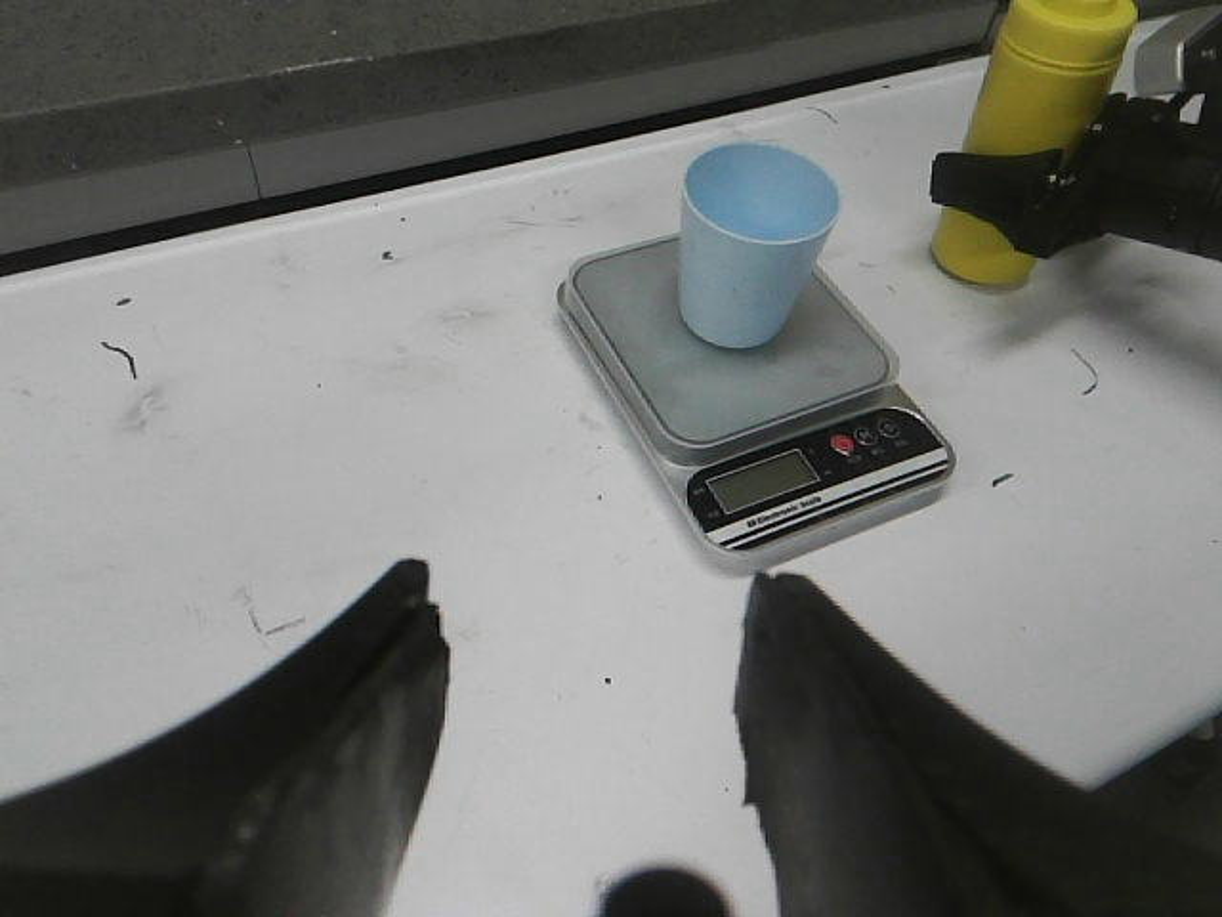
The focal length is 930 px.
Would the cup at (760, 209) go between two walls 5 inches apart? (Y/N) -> Y.
